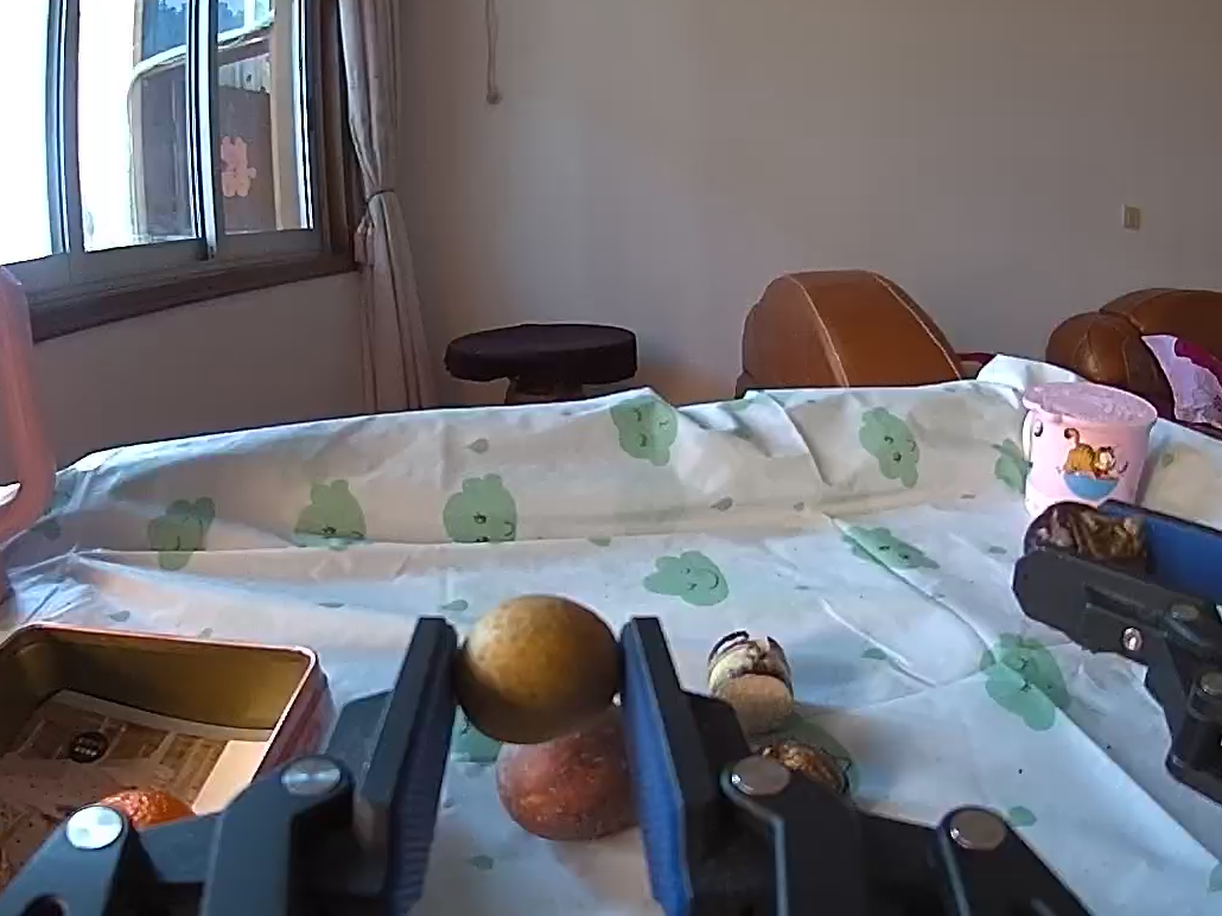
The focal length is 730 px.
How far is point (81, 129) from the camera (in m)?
1.250
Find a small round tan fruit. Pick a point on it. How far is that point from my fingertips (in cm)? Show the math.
Where the fingertips would meet: pixel (534, 644), depth: about 13.1 cm
Small round tan fruit: pixel (540, 663), depth: about 10.8 cm
Forward = object depth - fingertip depth = 10.8 - 13.1 = -2.3 cm
Right of the fingertips: about 0.1 cm
Down from the fingertips: about -0.3 cm
Straight-line distance = sqrt(forward^2 + right^2 + down^2) = sqrt((-2.3)^2 + 0.1^2 + (-0.3)^2) = 2.3 cm
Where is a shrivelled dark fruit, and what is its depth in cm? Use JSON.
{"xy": [566, 787], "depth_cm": 19.4}
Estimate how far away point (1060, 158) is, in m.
2.022
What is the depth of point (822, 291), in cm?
146.3
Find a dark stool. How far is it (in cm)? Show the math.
Pixel: (546, 358)
Edge pixels: (445, 366), (636, 358)
Size in the image = sqrt((636 - 445)^2 + (366 - 358)^2) = 191 px
Actual size: about 57.9 cm
Distance = focal length * actual size / size in the image = 730 * 57.9 / 191 = 221.3 cm
